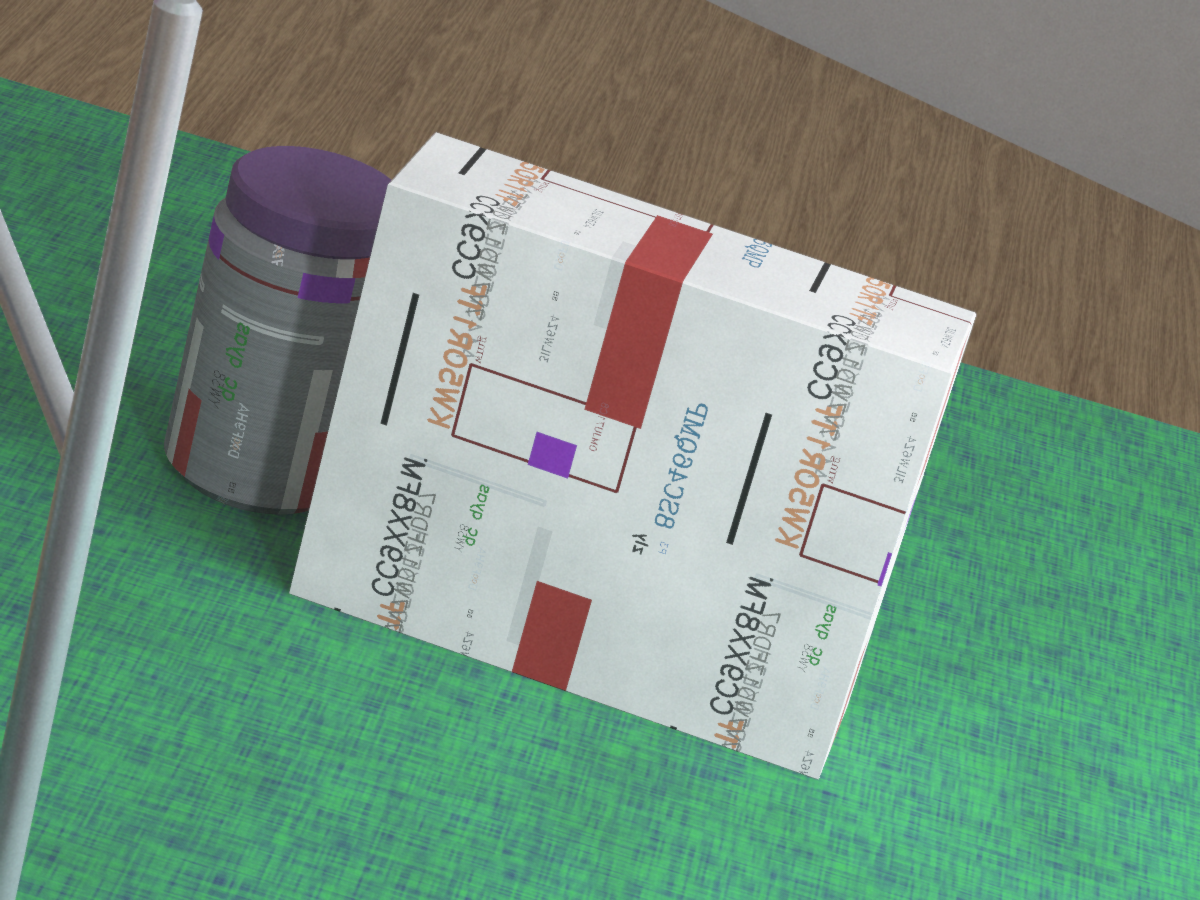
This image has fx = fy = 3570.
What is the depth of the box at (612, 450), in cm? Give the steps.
Physical span ~ 20.2 cm
Edges: (345, 362), (899, 546)
Apparent span = sqrt((899 - 345)**2 + (546 - 362)**2) = 584 px
Distance from the camera = focal length * physical span / apparent span = 3570 * 20.2 / 584 = 123.5 cm
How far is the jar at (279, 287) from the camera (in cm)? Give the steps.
Physical span ~ 13.5 cm
Edges: (226, 504), (314, 149)
Apparent span = sqrt((314 - 226)**2 + (504 - 149)**2) = 366 px
Distance from the camera = focal length * physical span / apparent span = 3570 * 13.5 / 366 = 131.7 cm
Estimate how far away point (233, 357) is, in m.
1.30
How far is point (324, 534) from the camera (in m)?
1.27
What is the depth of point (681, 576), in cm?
124.1
